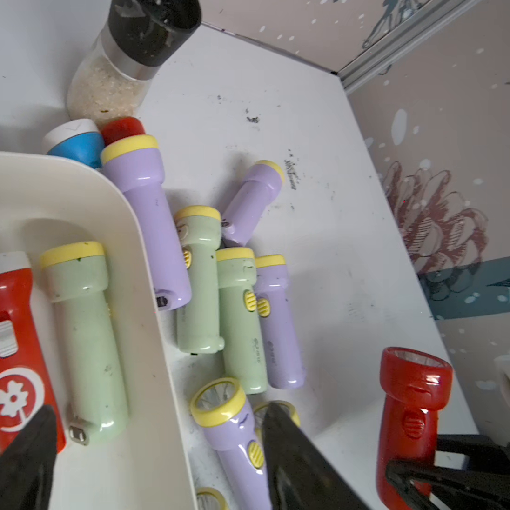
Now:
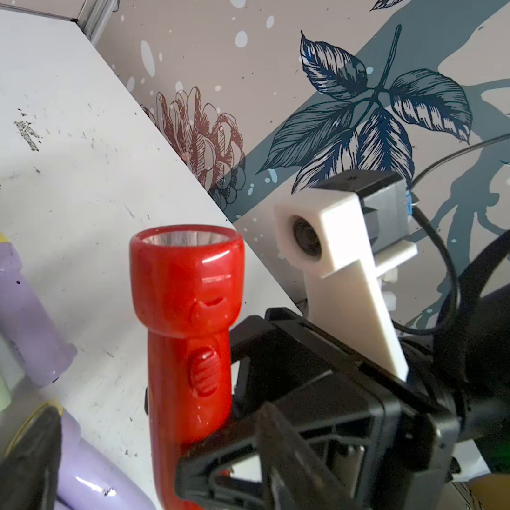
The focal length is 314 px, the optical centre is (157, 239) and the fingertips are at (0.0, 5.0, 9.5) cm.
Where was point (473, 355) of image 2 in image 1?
out of view
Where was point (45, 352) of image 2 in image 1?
[292, 364]
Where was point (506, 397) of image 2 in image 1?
out of view
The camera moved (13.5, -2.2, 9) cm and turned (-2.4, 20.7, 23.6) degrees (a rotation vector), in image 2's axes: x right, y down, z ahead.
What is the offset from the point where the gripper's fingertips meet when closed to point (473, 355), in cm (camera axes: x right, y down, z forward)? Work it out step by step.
Match in image 1: out of view, so can't triangulate
Estimated depth ≈ 15.7 cm
Right of the camera ≈ 15.9 cm
Down from the camera ≈ 5.5 cm
From the fingertips = (right, down, depth) − fingertips = (15.9, 5.5, 15.7) − (0.0, 5.0, 9.5) = (15.9, 0.5, 6.2) cm
Between the fingers? no
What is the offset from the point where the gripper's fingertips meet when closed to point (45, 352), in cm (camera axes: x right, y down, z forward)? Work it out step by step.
Match in image 1: (292, 364)
Lens distortion: small
Without the rotation = (292, 364) rotated by (2.4, -20.7, -23.6) degrees = (204, 302)
Disparity in x = 204 − 45 = 159 px
Pixels from centre = 204 − 157 = 47 px
Depth = (focal length × move right − pixels from centre × move ahead) / disparity = (314 × 13.5 − 47 × 9) / 159 = (4239 − 423) / 159 = 3816 / 159 = 24.0 cm
Right of the camera ≈ -8.6 cm
Down from the camera ≈ 8.1 cm
From the fingertips = (right, down, depth) − fingertips = (-8.6, 8.1, 24.0) − (0.0, 5.0, 9.5) = (-8.6, 3.1, 14.5) cm
Between the fingers? no
